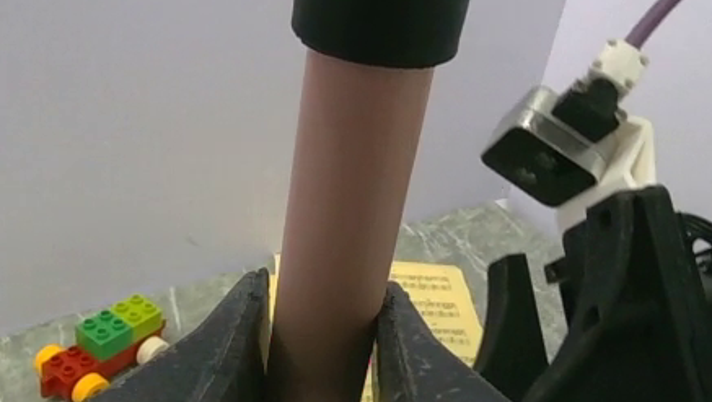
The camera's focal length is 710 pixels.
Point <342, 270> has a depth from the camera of 11.6 centimetres.
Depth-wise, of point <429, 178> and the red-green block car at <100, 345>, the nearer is the red-green block car at <100, 345>.
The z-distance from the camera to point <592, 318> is 21.5 centimetres.
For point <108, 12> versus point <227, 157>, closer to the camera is point <108, 12>.
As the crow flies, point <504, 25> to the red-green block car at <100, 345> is 56.7 centimetres.
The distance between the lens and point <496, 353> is 27.4 centimetres.
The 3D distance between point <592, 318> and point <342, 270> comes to 12.6 centimetres.
